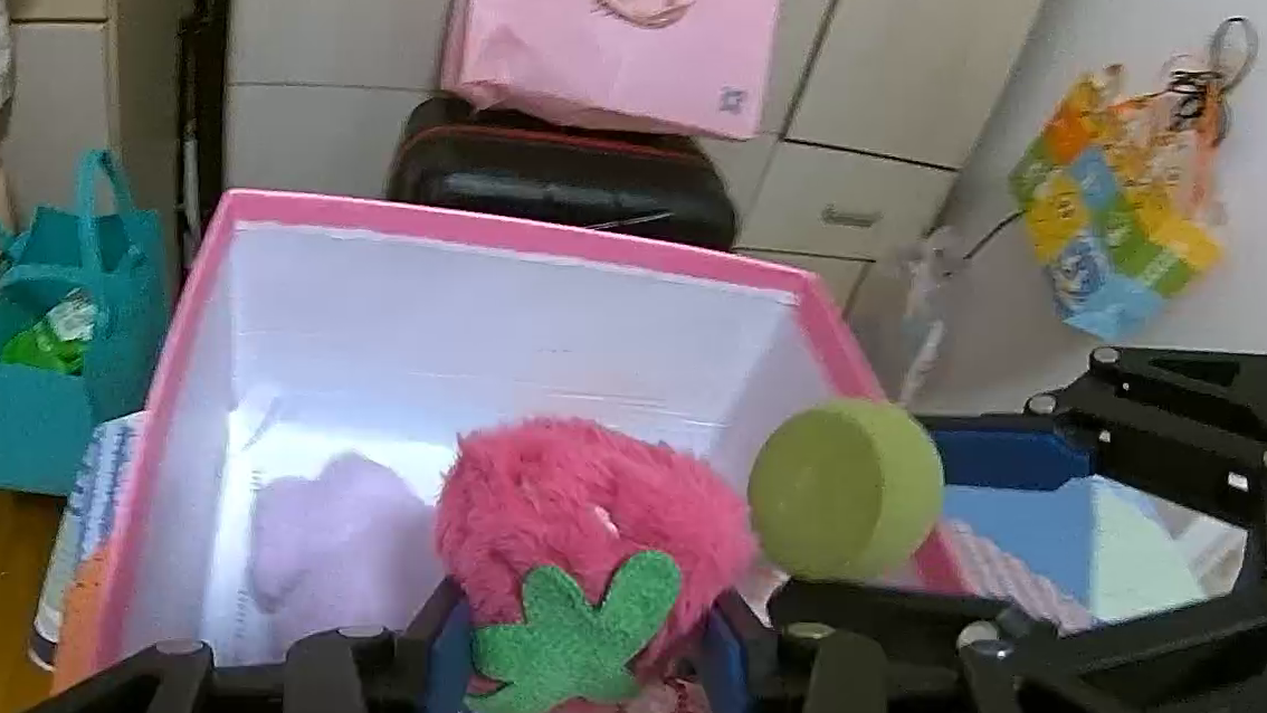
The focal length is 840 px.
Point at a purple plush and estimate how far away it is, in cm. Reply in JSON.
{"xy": [341, 544], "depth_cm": 22.7}
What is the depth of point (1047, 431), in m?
0.175
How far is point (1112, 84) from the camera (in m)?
0.789
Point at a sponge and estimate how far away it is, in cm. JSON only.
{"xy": [849, 483], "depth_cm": 16.1}
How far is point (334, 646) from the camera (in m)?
0.104
